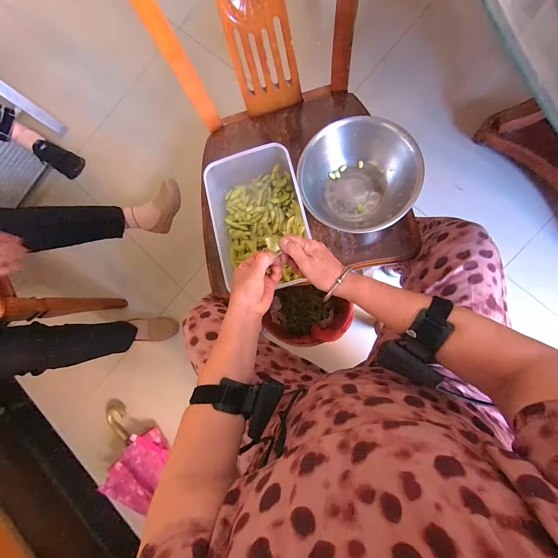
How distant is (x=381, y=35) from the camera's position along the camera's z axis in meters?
1.479

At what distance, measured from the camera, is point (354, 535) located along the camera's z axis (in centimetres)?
18.3

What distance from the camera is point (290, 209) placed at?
0.525 m

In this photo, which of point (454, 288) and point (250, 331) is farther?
point (454, 288)

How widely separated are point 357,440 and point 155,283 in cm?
117.2

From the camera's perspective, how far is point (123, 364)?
109.6 centimetres

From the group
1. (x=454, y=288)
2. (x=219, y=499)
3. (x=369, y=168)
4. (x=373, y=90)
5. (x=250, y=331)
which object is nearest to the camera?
(x=219, y=499)

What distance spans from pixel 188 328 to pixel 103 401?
0.912 meters

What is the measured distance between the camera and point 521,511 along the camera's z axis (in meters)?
0.163

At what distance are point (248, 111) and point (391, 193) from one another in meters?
0.375

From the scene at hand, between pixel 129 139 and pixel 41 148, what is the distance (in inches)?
14.98

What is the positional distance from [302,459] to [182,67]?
2.187ft

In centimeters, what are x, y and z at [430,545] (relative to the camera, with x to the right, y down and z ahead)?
(9.5, 16.7, 16.3)

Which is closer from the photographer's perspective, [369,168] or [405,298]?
[405,298]

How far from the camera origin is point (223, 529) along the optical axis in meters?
0.228

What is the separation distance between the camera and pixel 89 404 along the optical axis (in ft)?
3.480

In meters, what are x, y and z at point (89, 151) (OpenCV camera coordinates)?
(-0.888, -0.595, 1.216)

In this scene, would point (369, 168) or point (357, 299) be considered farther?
point (369, 168)

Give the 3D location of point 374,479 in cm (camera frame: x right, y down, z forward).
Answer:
(7.5, 15.8, 20.4)

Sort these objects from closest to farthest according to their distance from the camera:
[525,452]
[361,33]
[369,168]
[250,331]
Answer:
[525,452], [250,331], [369,168], [361,33]

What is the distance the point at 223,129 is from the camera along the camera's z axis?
0.614 meters

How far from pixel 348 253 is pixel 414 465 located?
377 mm

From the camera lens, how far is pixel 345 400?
31.6 centimetres
